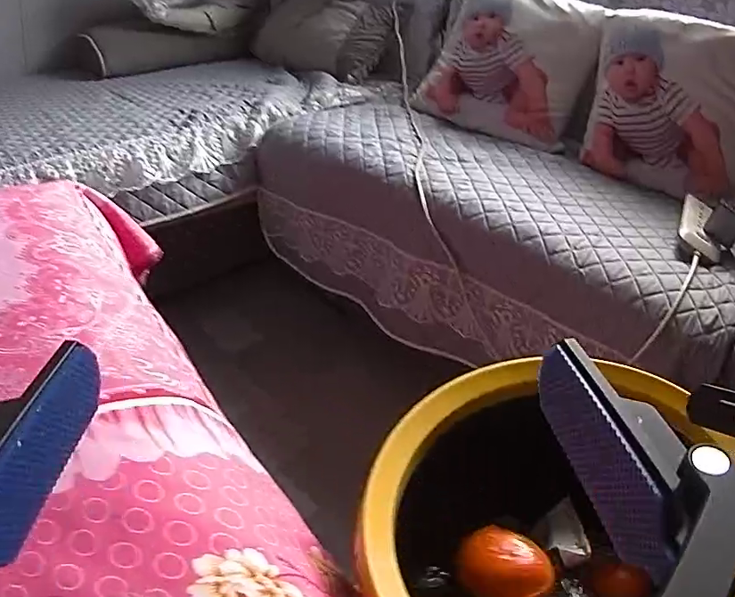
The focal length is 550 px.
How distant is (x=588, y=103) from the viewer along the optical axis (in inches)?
43.42

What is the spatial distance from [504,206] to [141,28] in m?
1.399

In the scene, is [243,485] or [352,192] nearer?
[243,485]

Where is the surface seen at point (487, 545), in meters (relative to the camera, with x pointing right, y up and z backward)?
(0.077, -0.160, -0.319)

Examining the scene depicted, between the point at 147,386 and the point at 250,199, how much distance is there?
920 mm

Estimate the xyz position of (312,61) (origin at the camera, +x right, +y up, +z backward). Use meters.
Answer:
(-0.159, 0.695, -1.502)

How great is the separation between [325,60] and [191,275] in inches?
28.91

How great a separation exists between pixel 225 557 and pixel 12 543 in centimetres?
18.0

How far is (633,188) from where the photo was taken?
950mm

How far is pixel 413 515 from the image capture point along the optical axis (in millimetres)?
336

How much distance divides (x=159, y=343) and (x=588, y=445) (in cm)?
34.8

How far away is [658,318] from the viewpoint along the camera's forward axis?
63.5 cm

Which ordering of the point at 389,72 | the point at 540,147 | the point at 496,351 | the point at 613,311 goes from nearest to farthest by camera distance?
the point at 613,311, the point at 496,351, the point at 540,147, the point at 389,72

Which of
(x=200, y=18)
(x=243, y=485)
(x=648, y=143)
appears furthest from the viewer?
(x=200, y=18)

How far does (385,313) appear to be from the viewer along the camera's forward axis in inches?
39.07

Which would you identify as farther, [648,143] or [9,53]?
[9,53]

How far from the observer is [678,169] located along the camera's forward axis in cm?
91.2

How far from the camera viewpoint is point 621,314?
2.189 feet

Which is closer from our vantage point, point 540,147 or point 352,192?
point 352,192

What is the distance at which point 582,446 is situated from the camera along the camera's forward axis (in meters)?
0.103

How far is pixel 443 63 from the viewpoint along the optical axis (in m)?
1.231

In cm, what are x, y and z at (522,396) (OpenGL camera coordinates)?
(11.2, -7.4, -38.5)

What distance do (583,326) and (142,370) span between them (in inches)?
22.80
